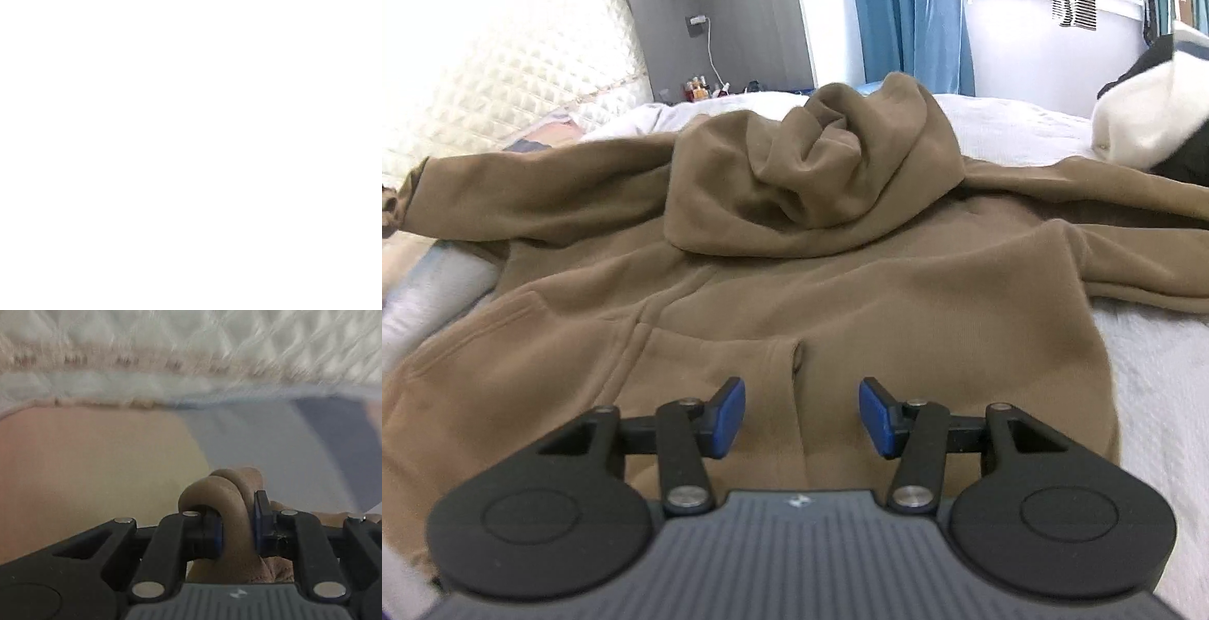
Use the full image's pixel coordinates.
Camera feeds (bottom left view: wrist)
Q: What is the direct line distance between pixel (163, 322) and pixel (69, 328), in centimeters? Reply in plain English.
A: From pixel (163, 322) to pixel (69, 328) it is 9.9 centimeters.
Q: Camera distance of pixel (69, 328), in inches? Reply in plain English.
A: Pixel (69, 328) has a depth from the camera of 10.3 inches.
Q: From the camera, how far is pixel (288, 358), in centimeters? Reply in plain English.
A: Pixel (288, 358) lies at roughly 39.6 centimeters from the camera.
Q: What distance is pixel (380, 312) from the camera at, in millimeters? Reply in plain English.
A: Relative to the camera, pixel (380, 312) sits at a depth of 396 millimeters.
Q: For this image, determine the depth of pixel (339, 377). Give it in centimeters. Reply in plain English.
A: Measured from the camera, pixel (339, 377) is 45.7 centimeters away.
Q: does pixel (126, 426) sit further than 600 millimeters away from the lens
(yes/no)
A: No
